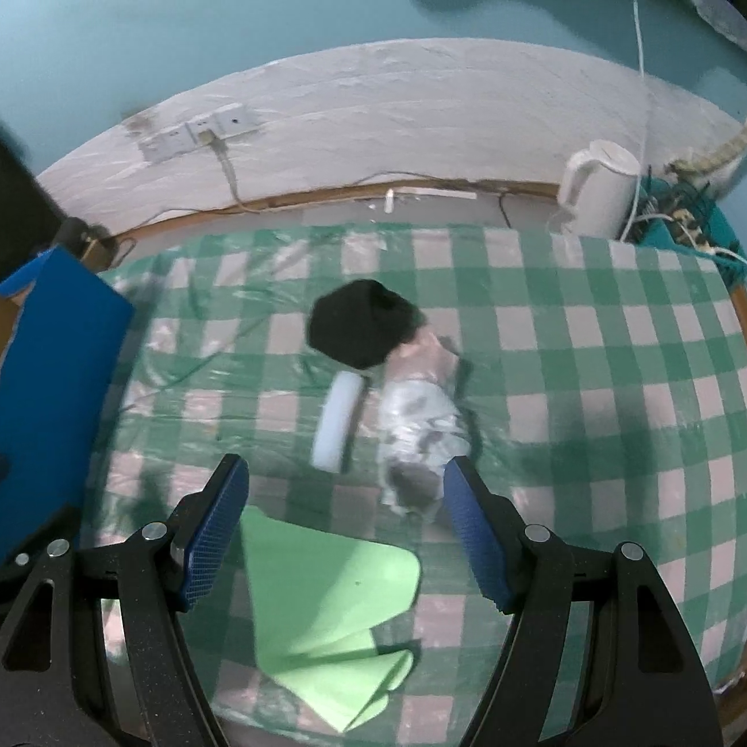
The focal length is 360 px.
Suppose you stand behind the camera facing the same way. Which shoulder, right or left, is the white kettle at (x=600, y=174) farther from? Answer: left
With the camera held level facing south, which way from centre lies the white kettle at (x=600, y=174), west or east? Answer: west
